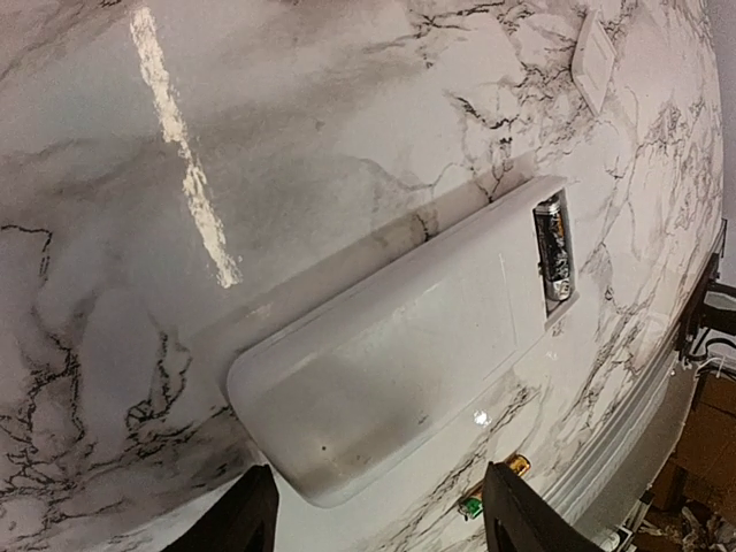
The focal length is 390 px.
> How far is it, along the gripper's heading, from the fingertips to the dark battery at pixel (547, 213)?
2.3 in
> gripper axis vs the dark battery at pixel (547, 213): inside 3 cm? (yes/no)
No
